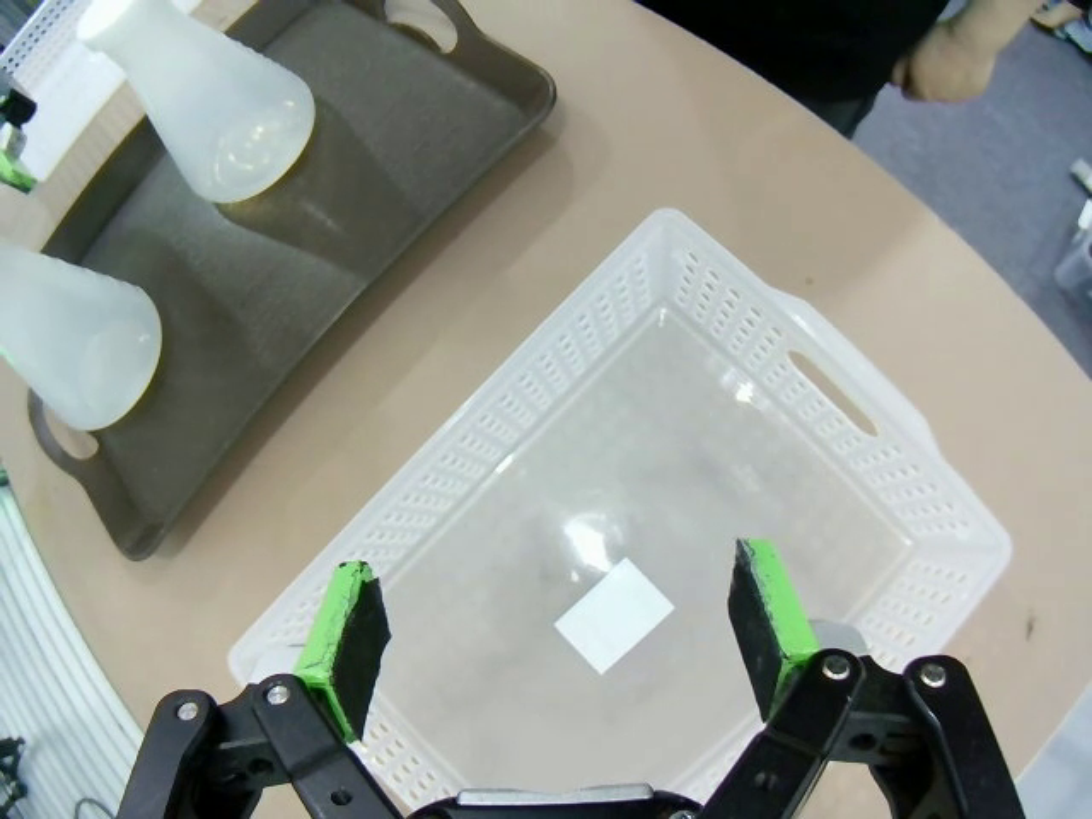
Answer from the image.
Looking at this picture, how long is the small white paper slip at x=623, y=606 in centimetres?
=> 5.2 cm
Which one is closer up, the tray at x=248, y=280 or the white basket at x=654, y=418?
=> The white basket
